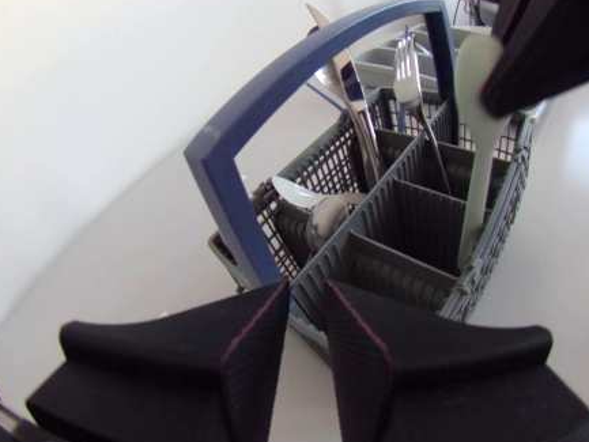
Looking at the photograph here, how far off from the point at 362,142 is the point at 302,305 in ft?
0.48

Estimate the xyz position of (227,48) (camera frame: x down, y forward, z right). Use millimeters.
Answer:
(-400, 627, -159)

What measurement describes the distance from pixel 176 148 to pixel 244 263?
0.59 meters

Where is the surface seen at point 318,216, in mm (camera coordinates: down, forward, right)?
(-2, 189, 15)

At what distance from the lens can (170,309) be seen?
0.33 m

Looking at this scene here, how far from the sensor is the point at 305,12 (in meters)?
0.71

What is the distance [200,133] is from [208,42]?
0.63 metres

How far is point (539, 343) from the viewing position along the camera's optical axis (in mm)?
35

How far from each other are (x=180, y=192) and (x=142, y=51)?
1.050ft

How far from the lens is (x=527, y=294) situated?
204 mm

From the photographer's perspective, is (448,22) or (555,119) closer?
(448,22)

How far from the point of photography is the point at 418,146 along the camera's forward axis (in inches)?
8.05

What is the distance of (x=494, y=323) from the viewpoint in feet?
0.67

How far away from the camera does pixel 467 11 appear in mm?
1018

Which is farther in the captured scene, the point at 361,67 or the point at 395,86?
the point at 361,67

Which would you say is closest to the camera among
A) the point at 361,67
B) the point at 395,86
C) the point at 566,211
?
the point at 395,86

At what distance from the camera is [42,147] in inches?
17.44
